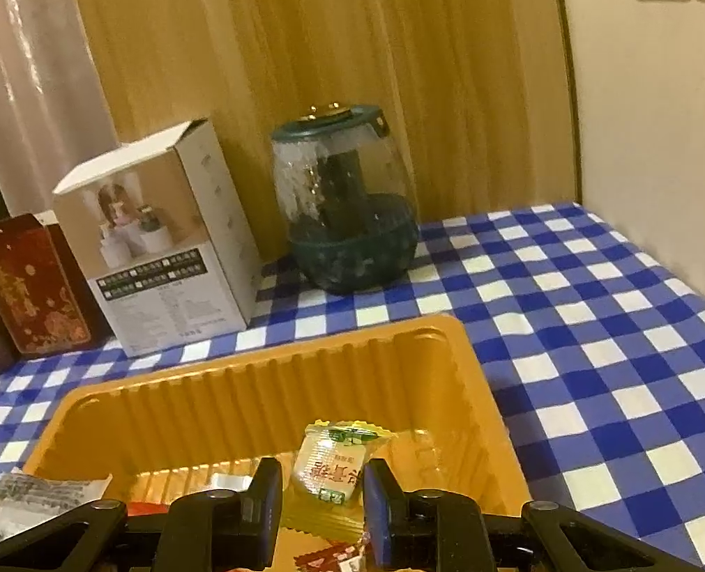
Q1. Figure out whether pixel (611, 474) or pixel (616, 321) is nearer the camera.
A1. pixel (611, 474)

Q2. Point to the small yellow-green candy packet, then give the depth in cm.
A2. (334, 467), 14.0 cm

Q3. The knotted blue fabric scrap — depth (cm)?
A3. Not visible.

